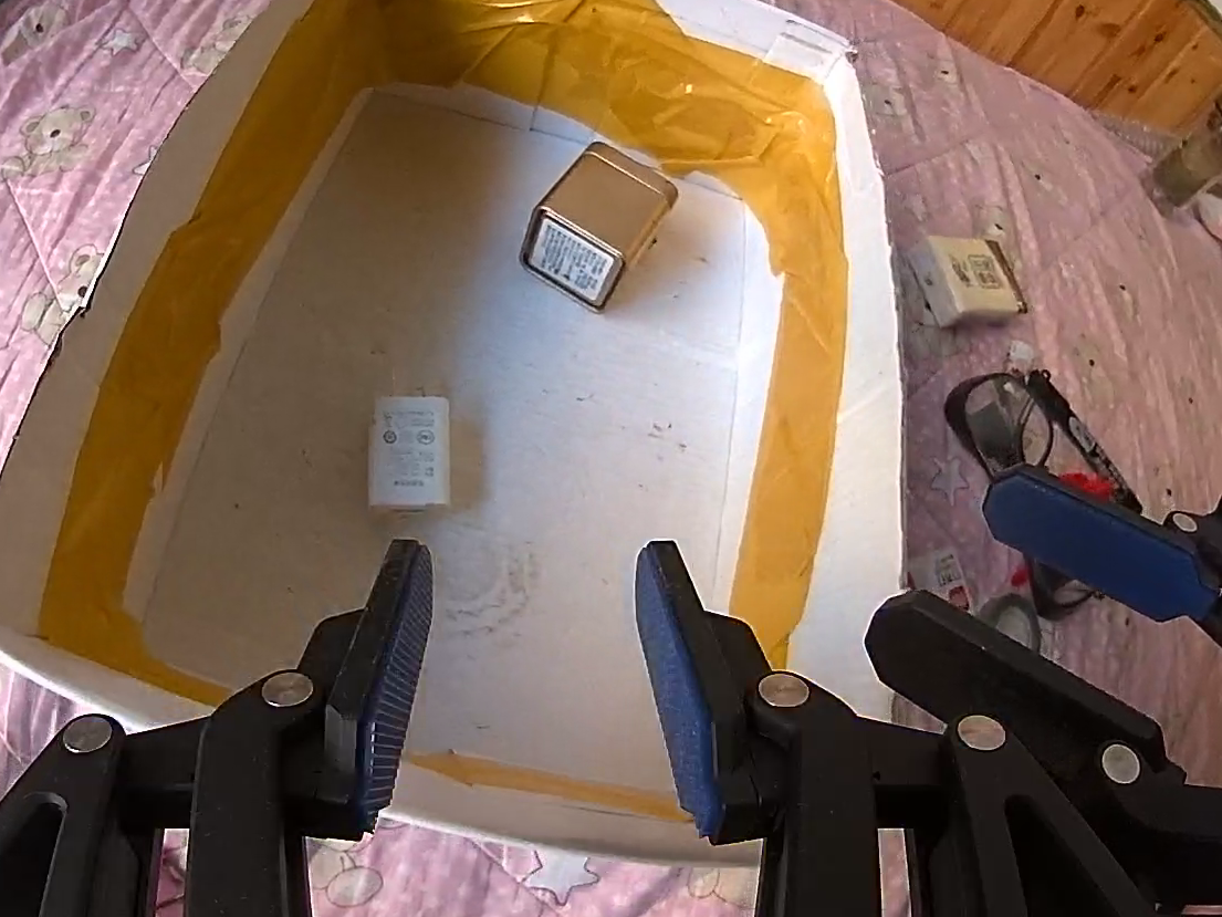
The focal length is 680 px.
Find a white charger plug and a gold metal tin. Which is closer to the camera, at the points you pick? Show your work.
White charger plug: pixel (411, 452), depth ≈ 24.8 cm
Gold metal tin: pixel (599, 228), depth ≈ 27.4 cm
Compare the depths: 24.8 < 27.4
Answer: white charger plug
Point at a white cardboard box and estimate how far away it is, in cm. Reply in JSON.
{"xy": [866, 270], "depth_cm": 20.5}
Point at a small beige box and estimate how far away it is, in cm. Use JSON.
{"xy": [968, 279], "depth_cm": 33.7}
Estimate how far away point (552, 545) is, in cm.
26.3
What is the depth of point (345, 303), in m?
0.291
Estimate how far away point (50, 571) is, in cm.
15.4
